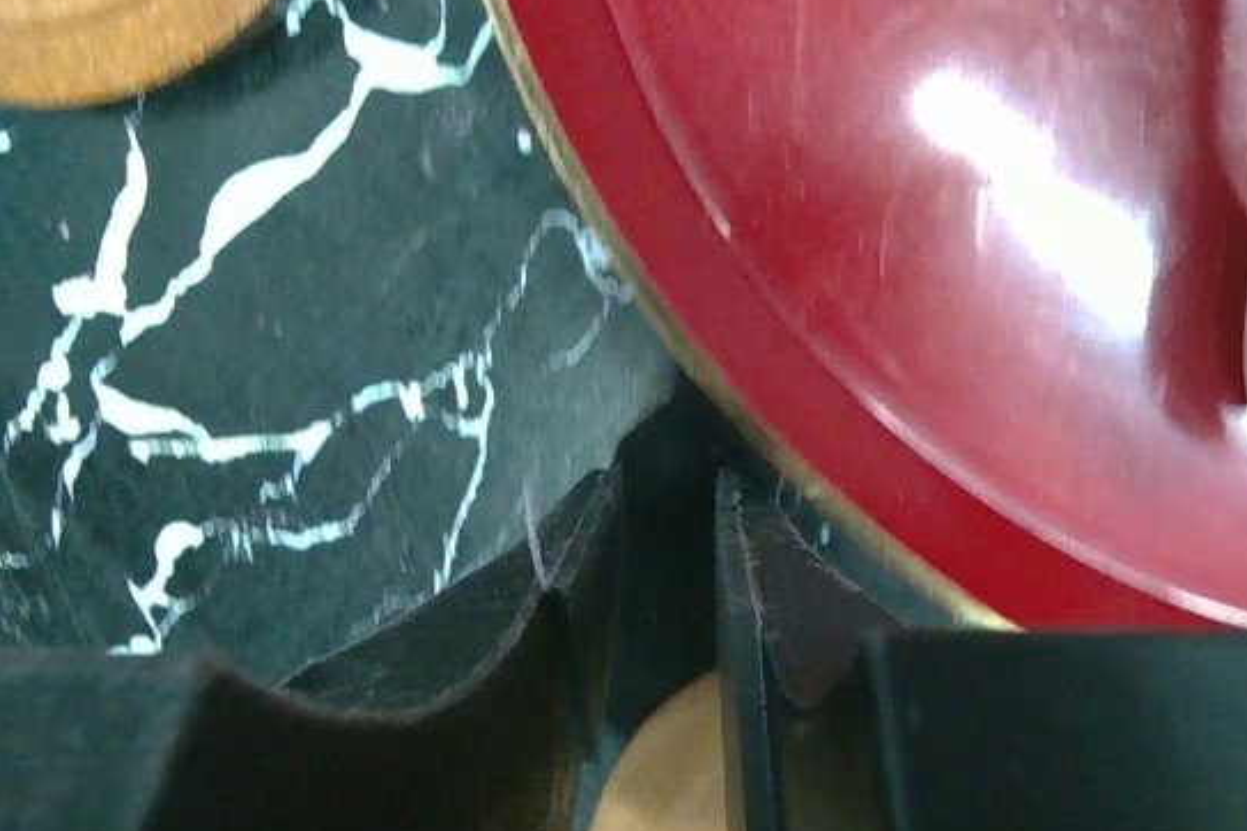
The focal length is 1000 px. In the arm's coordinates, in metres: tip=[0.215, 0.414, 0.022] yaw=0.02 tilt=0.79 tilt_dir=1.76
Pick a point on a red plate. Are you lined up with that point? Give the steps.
Red plate: pixel (896, 308)
Where the gripper would land if lowered vertically: (668, 488)
Offset right in the image: about 0.035 m
Offset up in the image: about 0.027 m
Image right, in the arm's axes = (cos(yaw), sin(yaw)) = (cos(0.02), sin(0.02)) = (1.000, 0.020)
Image up, in the arm's axes = (-sin(yaw), cos(yaw)) = (-0.020, 1.000)
Move = offset right * image right + offset up * image up = 0.035 * (1.000, 0.020) + 0.027 * (-0.020, 1.000) = (0.034, 0.028) m
New position = tip + move = (0.215, 0.414) + (0.034, 0.028) = (0.249, 0.442) m
Length of the move = sqrt(0.034^2 + 0.028^2) = 0.044 m
Lined up (within 0.02 m)? 0.044 >= 0.02, so no
